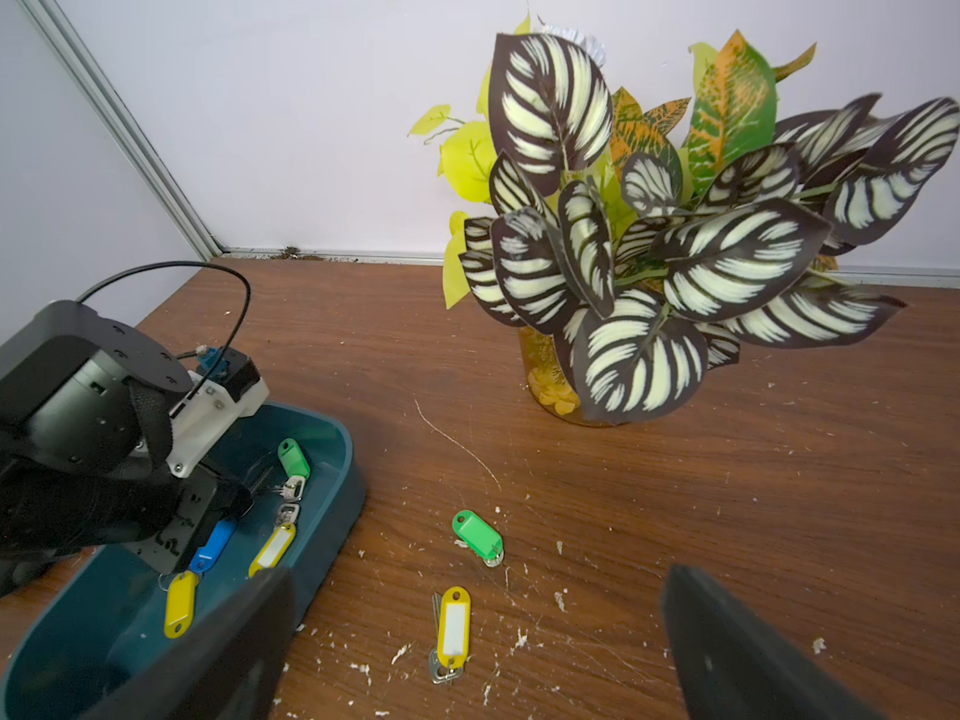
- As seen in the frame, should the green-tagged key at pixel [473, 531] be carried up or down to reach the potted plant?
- Up
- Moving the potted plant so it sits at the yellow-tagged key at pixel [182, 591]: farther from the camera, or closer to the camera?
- Farther
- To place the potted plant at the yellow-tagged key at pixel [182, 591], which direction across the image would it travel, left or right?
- Left
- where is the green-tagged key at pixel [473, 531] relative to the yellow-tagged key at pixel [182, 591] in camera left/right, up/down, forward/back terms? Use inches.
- Right: 10.0 inches; up: 2.0 inches; back: 0.3 inches
